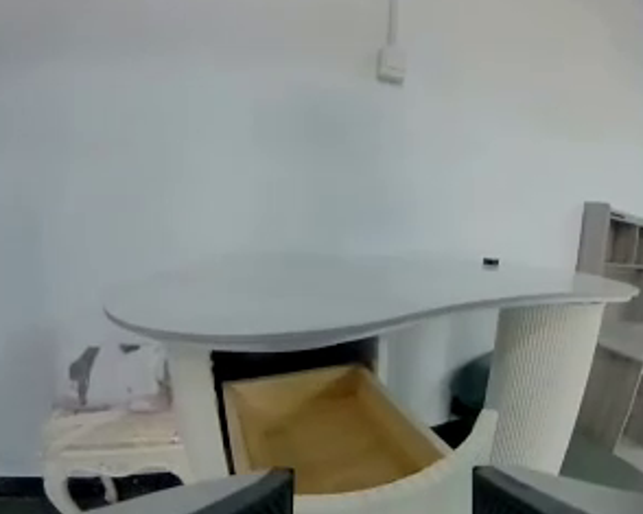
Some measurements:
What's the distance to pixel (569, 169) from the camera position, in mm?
1174 mm.

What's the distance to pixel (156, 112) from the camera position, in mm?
825 mm.

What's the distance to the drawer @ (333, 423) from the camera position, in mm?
479 mm.

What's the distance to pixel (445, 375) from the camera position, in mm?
1109 mm.

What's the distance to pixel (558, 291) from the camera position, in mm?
545 mm.

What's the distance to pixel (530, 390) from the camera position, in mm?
710 mm.

